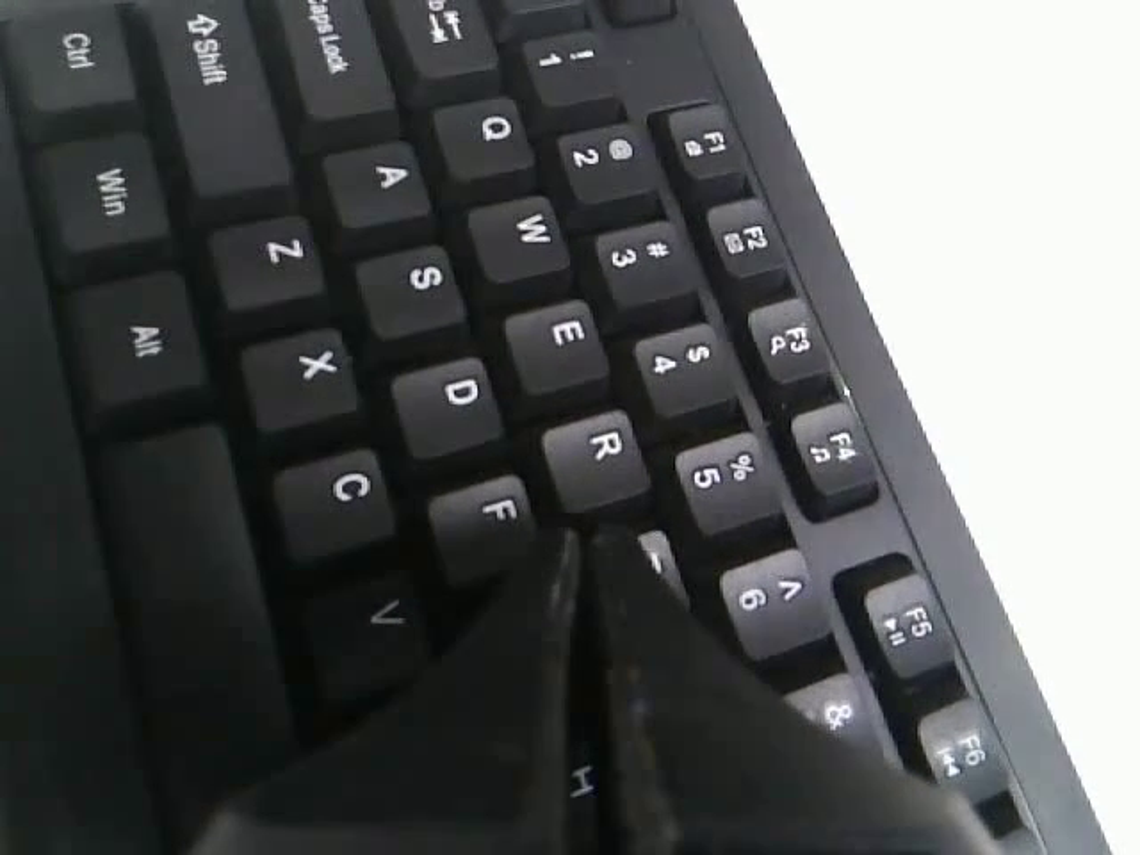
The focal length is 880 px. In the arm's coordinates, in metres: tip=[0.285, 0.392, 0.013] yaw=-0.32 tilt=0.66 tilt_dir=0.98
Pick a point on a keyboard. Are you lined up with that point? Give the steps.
Keyboard: at (358, 303)
Where the gripper would land if it went straight down: (569, 637)
Error right in the image ≈ -0.034 m
Error up in the image ≈ 0.049 m
Image right, in the arm's axes = (cos(yaw), sin(yaw)) = (cos(-0.32), sin(-0.32)) = (0.949, -0.315)
Image up, in the arm's axes = (-sin(yaw), cos(yaw)) = (0.315, 0.949)
Move = error right * image right + error up * image up = -0.034 * (0.949, -0.315) + 0.049 * (0.315, 0.949) = (-0.017, 0.057) m
Goal = tip + move = (0.285, 0.392) + (-0.017, 0.057) = (0.268, 0.449) m
Length of the move = sqrt((-0.017)^2 + 0.057^2) = 0.059 m
Lined up (within 0.02 m)? 0.059 >= 0.02, so no
